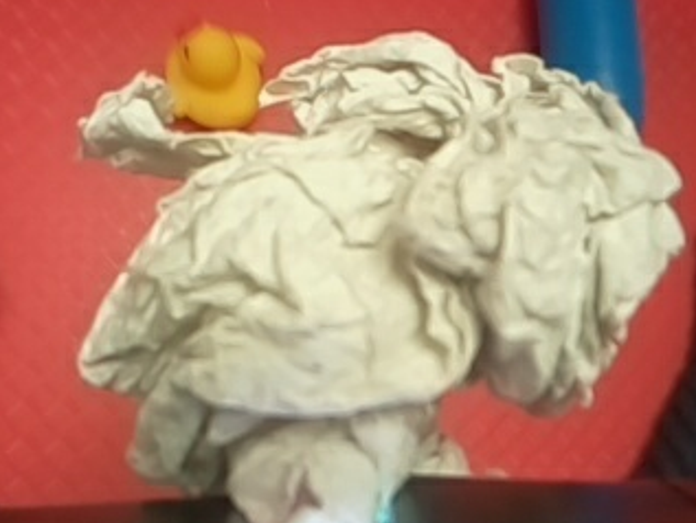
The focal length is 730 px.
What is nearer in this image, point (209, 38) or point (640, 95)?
point (209, 38)

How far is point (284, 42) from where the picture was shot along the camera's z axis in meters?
0.251

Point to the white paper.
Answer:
(385, 253)

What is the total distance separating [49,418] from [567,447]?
0.571 ft

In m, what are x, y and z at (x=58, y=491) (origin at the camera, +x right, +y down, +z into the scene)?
(-0.089, 0.071, 0.215)

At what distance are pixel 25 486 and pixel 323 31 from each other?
18.0 cm

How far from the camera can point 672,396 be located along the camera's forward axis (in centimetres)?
26.2

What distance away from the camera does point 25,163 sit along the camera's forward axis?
0.742 feet

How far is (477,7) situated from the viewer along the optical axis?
10.61 inches

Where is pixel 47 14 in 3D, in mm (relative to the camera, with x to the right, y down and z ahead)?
(-100, -83, 234)

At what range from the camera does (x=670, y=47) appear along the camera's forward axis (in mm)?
287

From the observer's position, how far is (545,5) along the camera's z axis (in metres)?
0.258

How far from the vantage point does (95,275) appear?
0.743 feet

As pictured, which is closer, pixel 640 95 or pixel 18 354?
pixel 18 354

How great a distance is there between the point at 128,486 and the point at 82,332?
0.050 metres

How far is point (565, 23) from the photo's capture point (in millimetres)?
252

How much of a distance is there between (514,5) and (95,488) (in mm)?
224
